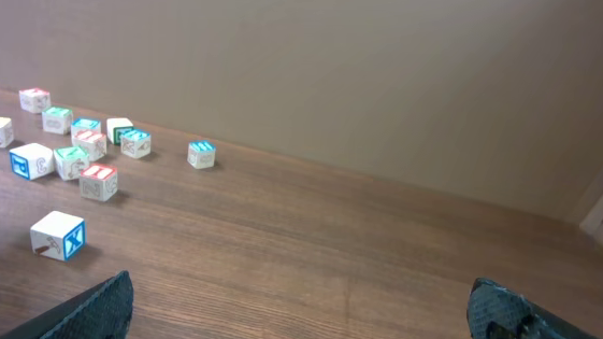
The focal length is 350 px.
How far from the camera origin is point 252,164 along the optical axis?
0.577 m

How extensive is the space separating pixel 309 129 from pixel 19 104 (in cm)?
48.6

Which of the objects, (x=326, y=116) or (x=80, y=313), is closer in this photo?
(x=80, y=313)

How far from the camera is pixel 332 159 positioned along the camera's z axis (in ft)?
2.124

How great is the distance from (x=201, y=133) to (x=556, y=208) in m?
0.687

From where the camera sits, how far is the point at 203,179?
49.9 cm

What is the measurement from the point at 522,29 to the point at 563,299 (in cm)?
39.5

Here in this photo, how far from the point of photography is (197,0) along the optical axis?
1.783ft

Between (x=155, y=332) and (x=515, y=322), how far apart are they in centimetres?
27.2

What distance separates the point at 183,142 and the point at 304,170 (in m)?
0.211

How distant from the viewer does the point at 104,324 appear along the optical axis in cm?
8.2

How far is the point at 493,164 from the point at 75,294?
0.649 metres

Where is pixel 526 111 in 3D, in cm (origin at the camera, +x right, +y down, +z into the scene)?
(38.3, -9.9, 59.0)

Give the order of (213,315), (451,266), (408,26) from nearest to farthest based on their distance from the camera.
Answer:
(213,315), (451,266), (408,26)

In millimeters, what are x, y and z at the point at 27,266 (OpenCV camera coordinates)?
(-237, 84, 298)

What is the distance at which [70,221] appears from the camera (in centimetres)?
31.8

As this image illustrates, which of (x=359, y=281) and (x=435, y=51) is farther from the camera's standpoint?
(x=435, y=51)

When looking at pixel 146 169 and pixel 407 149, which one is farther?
pixel 407 149

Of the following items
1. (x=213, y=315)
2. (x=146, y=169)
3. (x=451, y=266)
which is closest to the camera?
(x=213, y=315)

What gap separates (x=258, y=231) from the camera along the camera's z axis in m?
0.417

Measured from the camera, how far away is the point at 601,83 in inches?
22.24

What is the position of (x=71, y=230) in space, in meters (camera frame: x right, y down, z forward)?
(-0.206, 0.055, 0.309)

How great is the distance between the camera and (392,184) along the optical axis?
0.633m
